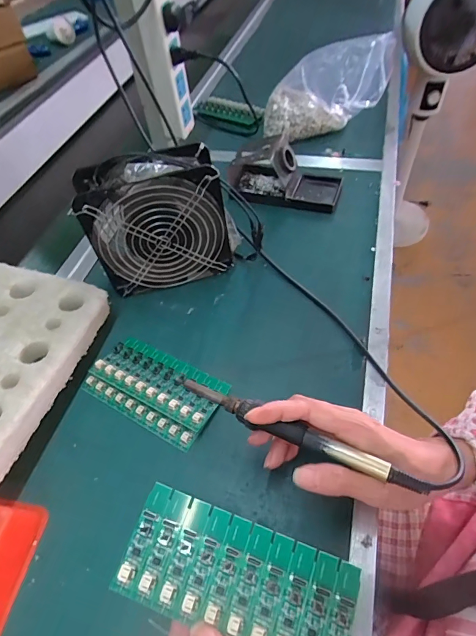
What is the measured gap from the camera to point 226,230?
45.6 cm

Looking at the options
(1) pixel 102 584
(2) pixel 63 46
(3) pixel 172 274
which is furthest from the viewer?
(2) pixel 63 46

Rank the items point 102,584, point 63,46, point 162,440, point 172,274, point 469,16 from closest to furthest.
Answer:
point 102,584 < point 162,440 < point 172,274 < point 469,16 < point 63,46

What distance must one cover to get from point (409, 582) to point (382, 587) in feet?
0.10

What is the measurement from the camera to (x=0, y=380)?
35.4 centimetres

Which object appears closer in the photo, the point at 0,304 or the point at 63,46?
the point at 0,304

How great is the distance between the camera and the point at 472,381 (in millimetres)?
1358

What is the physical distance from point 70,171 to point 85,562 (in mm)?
520

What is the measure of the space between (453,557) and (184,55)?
713 millimetres

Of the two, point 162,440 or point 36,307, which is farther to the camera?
point 36,307

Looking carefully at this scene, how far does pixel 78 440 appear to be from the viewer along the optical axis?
14.86 inches

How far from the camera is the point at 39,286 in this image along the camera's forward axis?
43.2cm

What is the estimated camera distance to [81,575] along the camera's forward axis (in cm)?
30.6

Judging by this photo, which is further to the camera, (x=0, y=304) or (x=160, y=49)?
(x=160, y=49)

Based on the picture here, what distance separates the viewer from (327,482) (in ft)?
0.86

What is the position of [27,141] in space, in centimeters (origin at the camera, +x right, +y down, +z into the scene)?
(-30.4, -25.5, 55.8)

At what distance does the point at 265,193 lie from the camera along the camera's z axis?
1.931 feet

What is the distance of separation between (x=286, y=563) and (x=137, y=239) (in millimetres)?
331

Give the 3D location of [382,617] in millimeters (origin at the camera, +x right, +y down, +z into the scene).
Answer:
(152, 315, 407)

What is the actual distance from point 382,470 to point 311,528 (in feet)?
0.29

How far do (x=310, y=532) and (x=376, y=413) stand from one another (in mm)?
121

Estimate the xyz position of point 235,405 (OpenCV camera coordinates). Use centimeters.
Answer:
(-0.2, 7.0, 30.9)

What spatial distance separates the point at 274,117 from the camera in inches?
26.38
